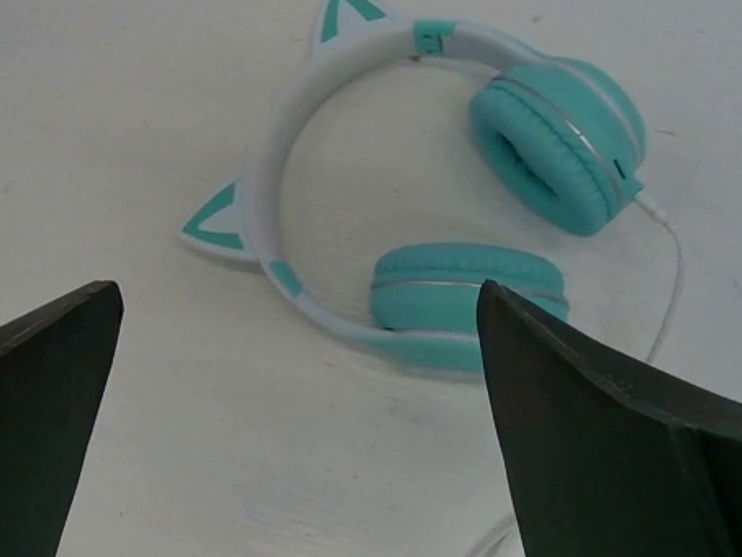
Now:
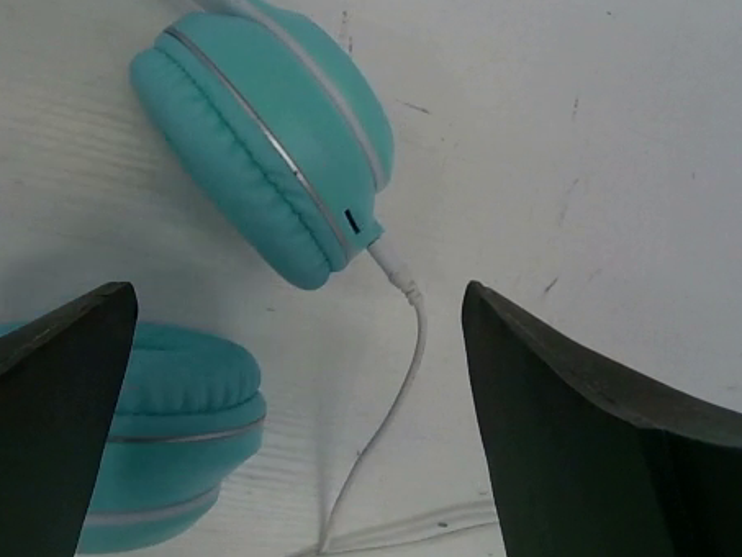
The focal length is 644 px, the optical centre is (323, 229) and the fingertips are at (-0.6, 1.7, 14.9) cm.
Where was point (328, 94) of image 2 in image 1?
[597, 95]
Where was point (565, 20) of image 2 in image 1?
out of view
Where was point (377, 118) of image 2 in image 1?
[633, 113]
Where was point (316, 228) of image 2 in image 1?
[596, 172]
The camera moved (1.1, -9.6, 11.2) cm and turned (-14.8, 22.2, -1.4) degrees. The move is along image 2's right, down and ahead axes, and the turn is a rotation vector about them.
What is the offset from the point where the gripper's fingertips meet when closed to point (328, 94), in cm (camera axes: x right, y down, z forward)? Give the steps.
In image 1: (597, 95)
Lens distortion: small
Corrected for the turn = (597, 95) rotated by (14.8, -22.2, 1.4) degrees = (348, -70)
Disparity in y = -70 - 94 = -164 px
Pixels from centre = -70 - 229 = -299 px
Depth = (focal length × move down - pixels from centre × move ahead) / disparity = (644 × (-9.6) - (-299) × 11.2) / (-164) = (-6182.4 - (-3348.8)) / (-164) = -2833.6 / (-164) = 17.3 cm
Right of the camera = (x - centre x) × depth / focal length = (328 - 323) × 17.3 / 644 = 0.1 cm
Down from the camera = (y - centre y) × depth / focal length = (94 - 229) × 17.3 / 644 = -3.6 cm
Offset = (right, down, depth) - fingertips = (0.1, -3.6, 17.3) - (-0.6, 1.7, 14.9) = (0.7, -5.3, 2.4) cm
Would the fingertips close on that exact spot? no
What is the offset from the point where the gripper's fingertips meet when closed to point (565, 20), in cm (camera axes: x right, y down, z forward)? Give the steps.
In image 1: out of view, so can't triangulate
Depth by eye ≈ 27.7 cm
Right of the camera = (x - centre x) × depth / focal length = (565 - 323) × 27.7 / 644 = 10.4 cm
Down from the camera = (y - centre y) × depth / focal length = (20 - 229) × 27.7 / 644 = -9.0 cm
Offset = (right, down, depth) - fingertips = (10.4, -9.0, 27.7) - (-0.6, 1.7, 14.9) = (11.0, -10.7, 12.8) cm
Would the fingertips close on that exact spot? no
